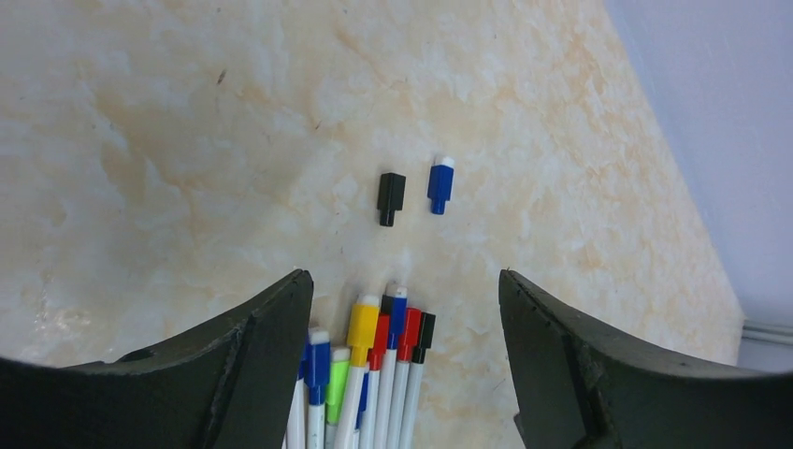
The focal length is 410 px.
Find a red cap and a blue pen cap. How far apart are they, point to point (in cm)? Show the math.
Red cap: at (409, 339), depth ≈ 26.0 cm
Blue pen cap: at (395, 298), depth ≈ 25.3 cm
Difference in the image plane ≈ 2.9 cm
Depth difference = 26.0 − 25.3 = 0.7 cm
Total distance = √(difference in the image plane² + depth difference²) = √(2.9² + 0.7²) = 3.0 cm
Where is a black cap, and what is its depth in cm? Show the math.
Location: (392, 181)
Edges: (387, 225), (393, 173)
Apparent size = √((393 − 387)² + (225 − 173)²) = 52 px
Physical size ≈ 3.3 cm
Distance = focal length × physical size / apparent size = 410 × 3.3 / 52 = 26.0 cm
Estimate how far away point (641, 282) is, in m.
0.491
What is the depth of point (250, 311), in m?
0.100
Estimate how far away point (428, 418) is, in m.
0.284
